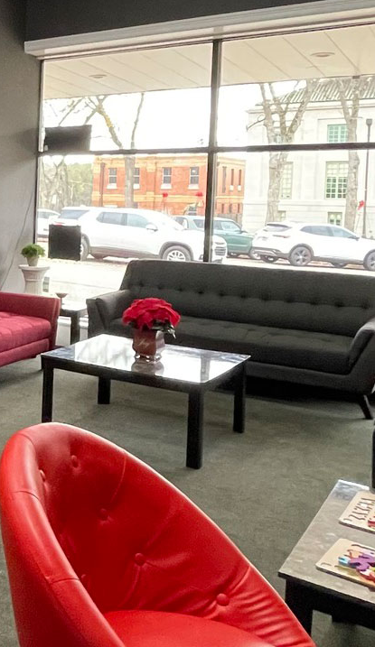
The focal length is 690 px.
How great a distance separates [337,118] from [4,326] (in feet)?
9.62

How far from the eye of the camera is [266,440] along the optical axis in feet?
13.4

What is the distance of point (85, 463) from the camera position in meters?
1.44

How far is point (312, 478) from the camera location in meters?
3.53

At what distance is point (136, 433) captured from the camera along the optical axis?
4049 mm

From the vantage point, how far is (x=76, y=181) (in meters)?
6.40

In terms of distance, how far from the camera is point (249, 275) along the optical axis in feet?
17.9

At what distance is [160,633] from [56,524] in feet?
0.97

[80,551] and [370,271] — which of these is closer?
[80,551]

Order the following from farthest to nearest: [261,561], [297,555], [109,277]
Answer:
[109,277], [261,561], [297,555]

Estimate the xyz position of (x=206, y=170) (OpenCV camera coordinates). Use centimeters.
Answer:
(15, -129, 572)

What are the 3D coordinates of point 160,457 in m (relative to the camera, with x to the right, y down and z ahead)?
(-0.15, 0.71, 3.69)

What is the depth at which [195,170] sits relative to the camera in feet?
19.0

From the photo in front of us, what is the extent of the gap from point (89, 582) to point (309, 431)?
3.06 m

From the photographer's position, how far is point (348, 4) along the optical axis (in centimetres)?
478

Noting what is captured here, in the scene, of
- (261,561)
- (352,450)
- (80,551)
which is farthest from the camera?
(352,450)

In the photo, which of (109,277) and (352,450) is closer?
(352,450)

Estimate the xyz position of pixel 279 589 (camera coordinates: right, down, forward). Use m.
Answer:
(0.31, 0.92, 2.46)

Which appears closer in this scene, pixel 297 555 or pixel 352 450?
pixel 297 555

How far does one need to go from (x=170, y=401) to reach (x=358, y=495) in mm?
2698

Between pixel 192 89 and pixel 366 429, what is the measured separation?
3.15 metres

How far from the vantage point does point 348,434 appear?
431 cm

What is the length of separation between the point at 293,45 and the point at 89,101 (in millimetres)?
1951
